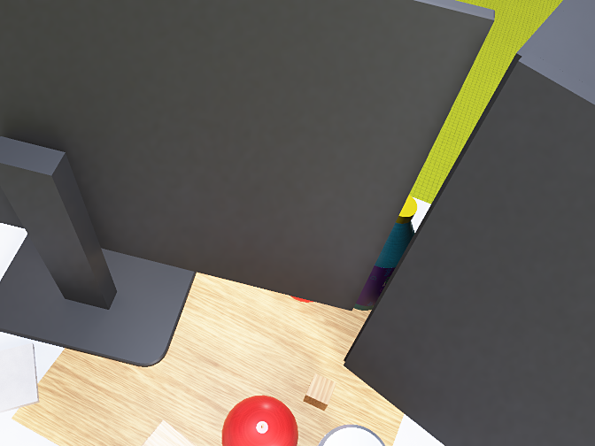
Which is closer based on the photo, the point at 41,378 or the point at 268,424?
the point at 268,424

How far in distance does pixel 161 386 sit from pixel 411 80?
476 millimetres

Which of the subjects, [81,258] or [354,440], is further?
[81,258]

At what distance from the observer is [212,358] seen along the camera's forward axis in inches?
26.41

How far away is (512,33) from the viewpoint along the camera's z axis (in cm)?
214.9

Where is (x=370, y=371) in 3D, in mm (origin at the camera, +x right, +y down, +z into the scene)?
(84, 171, 642)

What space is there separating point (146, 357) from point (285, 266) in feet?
0.74

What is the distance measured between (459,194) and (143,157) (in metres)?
0.25

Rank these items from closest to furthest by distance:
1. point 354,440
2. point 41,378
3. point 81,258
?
point 354,440
point 81,258
point 41,378

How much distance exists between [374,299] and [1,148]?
17.35 inches

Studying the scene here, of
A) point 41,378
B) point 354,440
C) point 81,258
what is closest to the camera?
point 354,440

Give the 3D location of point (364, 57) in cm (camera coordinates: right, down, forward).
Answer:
(3.8, -9.5, 32.0)

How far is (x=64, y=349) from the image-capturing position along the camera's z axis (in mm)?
658

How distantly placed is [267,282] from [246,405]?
0.13 meters

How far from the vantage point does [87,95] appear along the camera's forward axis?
40.1 centimetres

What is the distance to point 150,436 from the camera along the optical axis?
593mm

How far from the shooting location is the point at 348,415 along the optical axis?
0.65m

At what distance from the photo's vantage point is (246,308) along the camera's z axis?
71.0 centimetres

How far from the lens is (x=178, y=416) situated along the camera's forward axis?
0.63 m

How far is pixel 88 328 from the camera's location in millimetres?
664

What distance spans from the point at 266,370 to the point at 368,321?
6.72 inches

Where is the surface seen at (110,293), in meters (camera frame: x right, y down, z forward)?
(-0.221, 0.083, 0.667)

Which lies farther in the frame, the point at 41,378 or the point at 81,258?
the point at 41,378
